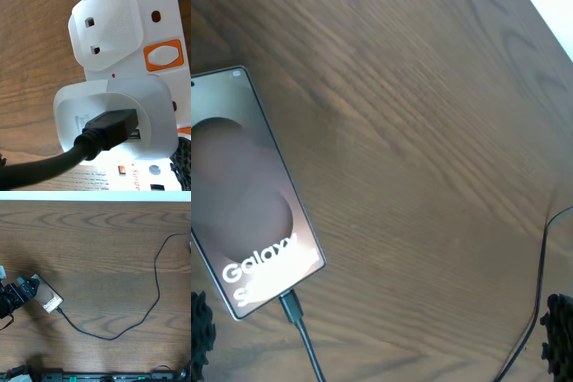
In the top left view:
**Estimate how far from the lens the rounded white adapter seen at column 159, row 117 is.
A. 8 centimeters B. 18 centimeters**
A

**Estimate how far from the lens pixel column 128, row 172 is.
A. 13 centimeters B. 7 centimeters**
A

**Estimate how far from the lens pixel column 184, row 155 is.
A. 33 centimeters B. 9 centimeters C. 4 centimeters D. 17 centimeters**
B

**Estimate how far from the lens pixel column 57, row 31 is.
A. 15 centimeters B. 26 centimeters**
A

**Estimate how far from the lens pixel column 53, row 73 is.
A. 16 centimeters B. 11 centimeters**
A

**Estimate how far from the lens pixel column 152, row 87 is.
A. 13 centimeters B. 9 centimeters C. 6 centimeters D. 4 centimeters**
B

